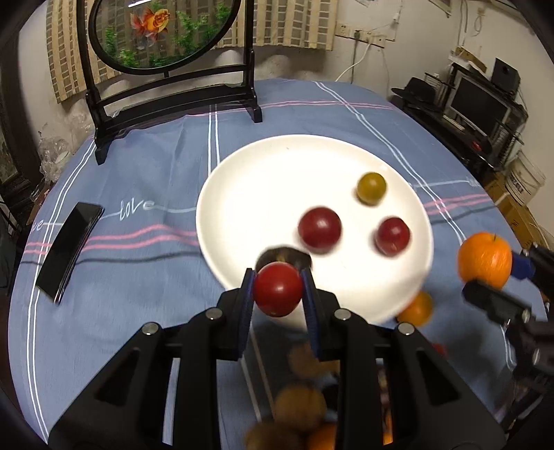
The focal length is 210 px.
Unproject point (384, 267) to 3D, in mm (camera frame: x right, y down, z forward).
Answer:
(111, 50, 196)

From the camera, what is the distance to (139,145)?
322mm

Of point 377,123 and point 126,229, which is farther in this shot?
point 377,123

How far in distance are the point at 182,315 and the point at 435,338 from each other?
249 millimetres

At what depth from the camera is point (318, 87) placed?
1.654 feet

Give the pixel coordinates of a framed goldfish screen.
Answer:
[162, 35]

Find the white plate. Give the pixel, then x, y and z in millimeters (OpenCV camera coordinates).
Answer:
(262, 194), at (-16, -30, 250)

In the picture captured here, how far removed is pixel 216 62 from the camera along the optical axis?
0.786 m

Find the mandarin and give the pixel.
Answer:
[484,260]

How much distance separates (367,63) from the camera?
902mm

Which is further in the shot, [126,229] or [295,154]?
[295,154]

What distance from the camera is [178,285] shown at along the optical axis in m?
0.180

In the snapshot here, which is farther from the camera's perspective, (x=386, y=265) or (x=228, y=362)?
(x=386, y=265)

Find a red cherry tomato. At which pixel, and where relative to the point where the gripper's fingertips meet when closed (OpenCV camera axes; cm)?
(277, 289), offset (0.1, 0.1, -2.4)

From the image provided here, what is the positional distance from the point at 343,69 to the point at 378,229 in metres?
1.145

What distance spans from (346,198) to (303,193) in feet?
0.178

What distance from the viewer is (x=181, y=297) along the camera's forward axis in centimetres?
17.3

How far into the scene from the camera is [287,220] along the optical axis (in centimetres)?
23.1

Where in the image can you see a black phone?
(67, 249)

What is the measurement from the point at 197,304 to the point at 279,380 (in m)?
0.098

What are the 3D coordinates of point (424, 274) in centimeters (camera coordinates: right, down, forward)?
(13.9, 5.2, 16.1)

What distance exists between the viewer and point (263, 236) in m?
0.216
